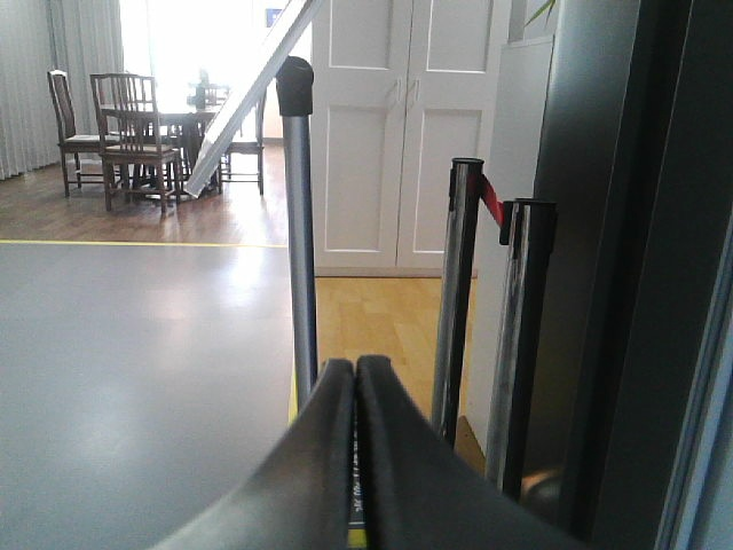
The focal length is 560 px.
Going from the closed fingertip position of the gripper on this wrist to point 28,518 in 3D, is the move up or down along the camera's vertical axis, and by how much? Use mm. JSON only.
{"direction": "down", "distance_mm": 606}

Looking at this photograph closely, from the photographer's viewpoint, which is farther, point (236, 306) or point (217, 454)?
point (236, 306)

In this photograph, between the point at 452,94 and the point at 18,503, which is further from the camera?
the point at 452,94

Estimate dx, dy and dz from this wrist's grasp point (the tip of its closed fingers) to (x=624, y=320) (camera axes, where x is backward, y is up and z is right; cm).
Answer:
(-20.8, -1.1, 15.6)

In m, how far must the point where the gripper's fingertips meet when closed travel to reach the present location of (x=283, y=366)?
1.961

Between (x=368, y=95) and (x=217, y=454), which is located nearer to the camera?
(x=217, y=454)

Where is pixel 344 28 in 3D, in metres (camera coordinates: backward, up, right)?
(-2.374, 0.924, -0.040)

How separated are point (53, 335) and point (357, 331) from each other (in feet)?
3.968

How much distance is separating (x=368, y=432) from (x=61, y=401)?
203.0 centimetres

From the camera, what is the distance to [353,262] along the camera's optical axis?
2.647 m

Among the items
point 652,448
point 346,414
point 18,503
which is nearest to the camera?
point 346,414

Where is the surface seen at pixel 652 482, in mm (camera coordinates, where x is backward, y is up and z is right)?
(-344, -141, 180)

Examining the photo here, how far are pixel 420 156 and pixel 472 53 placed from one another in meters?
0.486

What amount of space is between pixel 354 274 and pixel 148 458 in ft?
4.325

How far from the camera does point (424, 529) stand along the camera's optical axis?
0.198ft

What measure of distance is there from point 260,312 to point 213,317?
0.203 m

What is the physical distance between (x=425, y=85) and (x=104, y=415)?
70.12 inches

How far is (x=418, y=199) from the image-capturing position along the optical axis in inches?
101.03

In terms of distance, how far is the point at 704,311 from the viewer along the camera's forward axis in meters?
0.281

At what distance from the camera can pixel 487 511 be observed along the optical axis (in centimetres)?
6.4

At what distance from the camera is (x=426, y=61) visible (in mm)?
2444

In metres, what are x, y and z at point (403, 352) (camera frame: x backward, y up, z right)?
(-2.011, -0.366, 0.177)

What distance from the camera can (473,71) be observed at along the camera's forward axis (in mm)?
2478

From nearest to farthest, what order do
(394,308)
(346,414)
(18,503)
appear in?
1. (346,414)
2. (18,503)
3. (394,308)

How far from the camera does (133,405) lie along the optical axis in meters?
1.803

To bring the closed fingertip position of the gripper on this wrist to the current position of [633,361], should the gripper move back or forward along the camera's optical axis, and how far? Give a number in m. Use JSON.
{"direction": "forward", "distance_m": 0.194}

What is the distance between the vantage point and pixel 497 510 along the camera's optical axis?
6.4 cm
